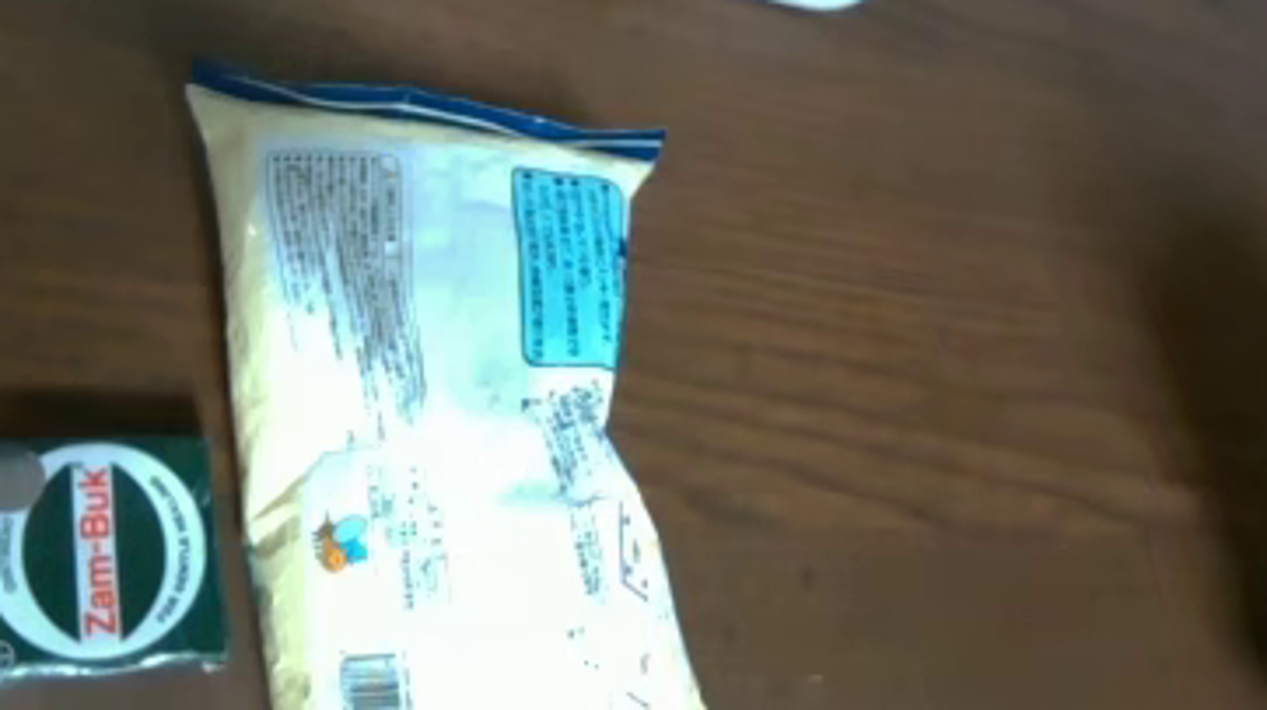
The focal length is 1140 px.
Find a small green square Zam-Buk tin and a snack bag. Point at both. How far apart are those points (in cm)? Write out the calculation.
Small green square Zam-Buk tin: pixel (96, 508), depth: about 29.5 cm
Snack bag: pixel (484, 680), depth: about 30.5 cm
Gap across the image: about 11.1 cm
Depth gap = 30.5 - 29.5 = 1.0 cm
Total distance = sqrt(gap across the image^2 + depth gap^2) = sqrt(11.1^2 + 1.0^2) = 11.1 cm
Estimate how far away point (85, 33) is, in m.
0.340
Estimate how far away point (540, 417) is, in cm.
30.0
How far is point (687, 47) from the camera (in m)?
0.416
